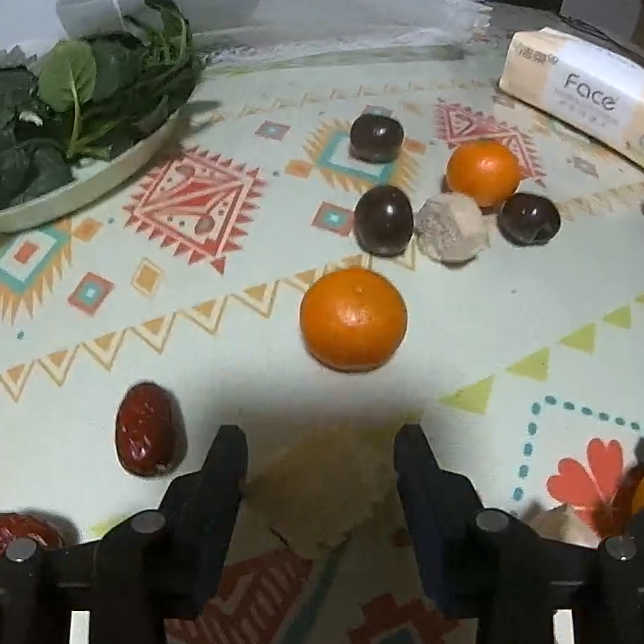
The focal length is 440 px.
Tell me how wide the orange at pixel column 352, row 316 is. Use a full sentence.
From the image, the width of the orange at pixel column 352, row 316 is estimated at 3.5 centimetres.
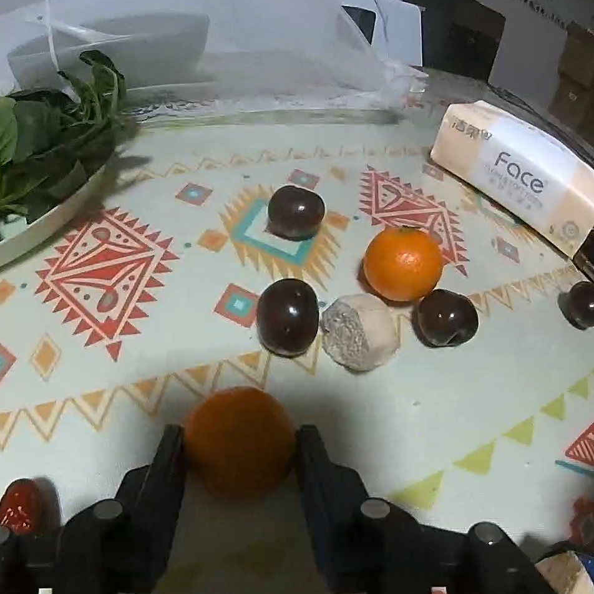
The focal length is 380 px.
Tell me how wide the mandarin at pixel column 239, row 443 is. Use a full sentence.
From the image, the width of the mandarin at pixel column 239, row 443 is estimated at 3.2 centimetres.
